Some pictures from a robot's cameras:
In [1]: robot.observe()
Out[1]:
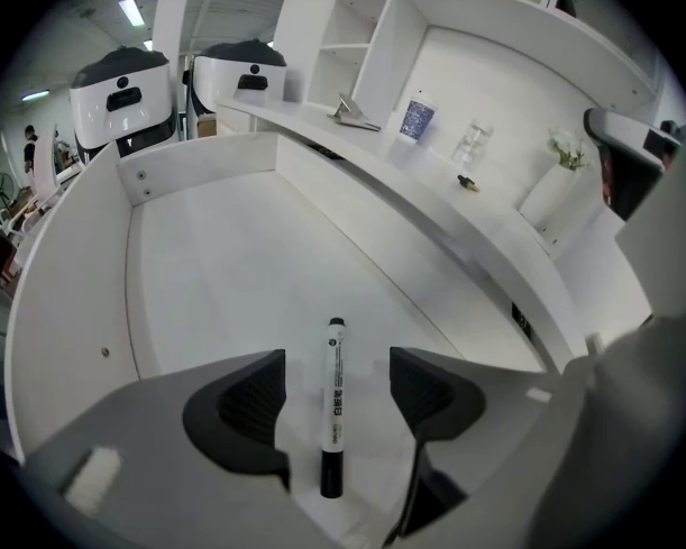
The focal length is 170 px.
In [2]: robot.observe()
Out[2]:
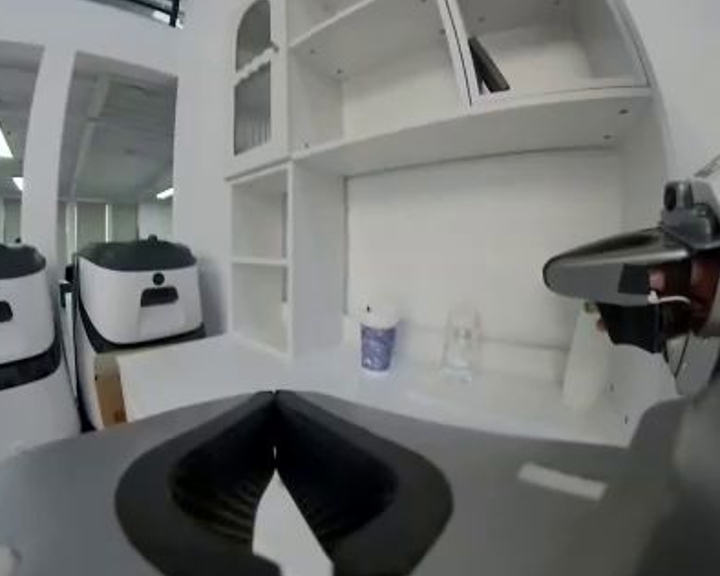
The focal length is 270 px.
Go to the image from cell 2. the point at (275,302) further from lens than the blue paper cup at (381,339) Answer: Yes
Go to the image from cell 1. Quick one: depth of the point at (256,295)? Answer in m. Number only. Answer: 0.157
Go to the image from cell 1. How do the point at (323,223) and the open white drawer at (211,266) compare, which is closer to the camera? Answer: open white drawer at (211,266)
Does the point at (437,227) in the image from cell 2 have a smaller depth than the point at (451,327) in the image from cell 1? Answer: No
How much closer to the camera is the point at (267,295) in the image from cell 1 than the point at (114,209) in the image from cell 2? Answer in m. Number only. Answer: 3.455
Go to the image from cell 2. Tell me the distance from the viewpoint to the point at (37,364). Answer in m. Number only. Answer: 0.538
